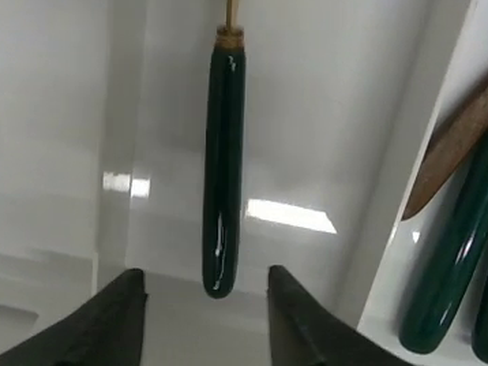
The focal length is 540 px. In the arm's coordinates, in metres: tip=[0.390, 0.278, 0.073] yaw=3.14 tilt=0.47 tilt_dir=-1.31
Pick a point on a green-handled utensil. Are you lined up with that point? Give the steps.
Green-handled utensil: pixel (222, 170)
Spot straight below the gripper: (219, 235)
Error right in the picture ≈ 0.002 m
Error up in the picture ≈ 0.022 m
Picture right, in the arm's axes = (cos(yaw), sin(yaw)) = (cos(3.14), sin(3.14)) = (-1.000, 0.002)
Picture up, in the arm's axes = (-sin(yaw), cos(yaw)) = (-0.002, -1.000)
Move = error right · picture right + error up · picture up = 0.002 · (-1.000, 0.002) + 0.022 · (-0.002, -1.000) = (-0.002, -0.022) m
Target = tip + move = (0.390, 0.278) + (-0.002, -0.022) = (0.388, 0.256) m
Distance to move = √((-0.002)² + (-0.022)²) = 0.022 m
Lined up (within 0.02 m)? 0.022 ≥ 0.02, so no
